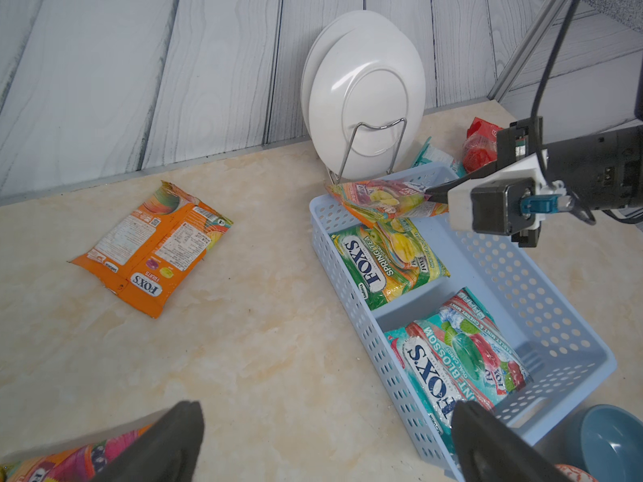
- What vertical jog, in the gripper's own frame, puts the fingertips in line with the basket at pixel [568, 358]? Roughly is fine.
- The gripper's vertical error to the basket at pixel [568, 358], expressed in its own frame, is 18 cm down.
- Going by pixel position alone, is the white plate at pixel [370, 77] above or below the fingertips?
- In the frame, the white plate at pixel [370, 77] is above the fingertips.
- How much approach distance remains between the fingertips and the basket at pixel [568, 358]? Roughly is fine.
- 19 cm or so.
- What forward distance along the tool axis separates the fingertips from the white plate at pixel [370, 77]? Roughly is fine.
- It's 36 cm.
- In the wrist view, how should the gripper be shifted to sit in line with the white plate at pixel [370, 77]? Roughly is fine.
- Move 7 cm to the right and 12 cm up to align with the white plate at pixel [370, 77].
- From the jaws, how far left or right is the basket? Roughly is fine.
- Roughly 33 cm to the right.
